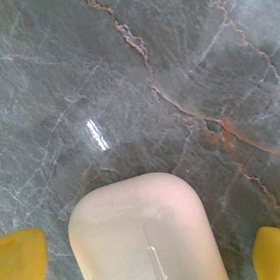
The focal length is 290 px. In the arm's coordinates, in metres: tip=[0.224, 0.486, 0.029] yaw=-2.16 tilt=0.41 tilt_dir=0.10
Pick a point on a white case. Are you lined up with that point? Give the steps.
White case: at (147, 255)
Going straight down, the gripper lands at: (151, 242)
Gap right in the picture ≈ 0.001 m
Gap up in the picture ≈ 0.002 m
Picture right, in the arm's axes = (cos(yaw), sin(yaw)) = (cos(-2.16), sin(-2.16)) = (-0.556, -0.831)
Picture up, in the arm's axes = (-sin(yaw), cos(yaw)) = (0.831, -0.556)
Move = gap right × picture right + gap up × picture up = 0.001 × (-0.556, -0.831) + 0.002 × (0.831, -0.556) = (0.001, -0.002) m
New position = tip + move = (0.224, 0.486) + (0.001, -0.002) = (0.225, 0.484) m
Length of the move = √(0.001² + (-0.002)²) = 0.002 m
Lined up (within 0.02 m)? 0.002 < 0.02, so yes
